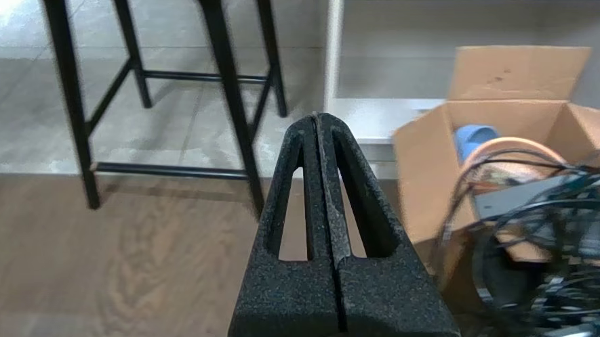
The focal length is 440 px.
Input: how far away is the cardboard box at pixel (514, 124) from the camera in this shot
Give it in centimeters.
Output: 91
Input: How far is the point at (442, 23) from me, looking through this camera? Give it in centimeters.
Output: 113
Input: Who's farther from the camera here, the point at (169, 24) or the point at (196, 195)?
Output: point at (169, 24)
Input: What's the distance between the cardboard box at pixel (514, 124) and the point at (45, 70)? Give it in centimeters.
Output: 134
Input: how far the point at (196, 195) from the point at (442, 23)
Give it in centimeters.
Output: 76
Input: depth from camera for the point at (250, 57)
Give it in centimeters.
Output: 140
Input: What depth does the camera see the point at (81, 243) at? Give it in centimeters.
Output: 91
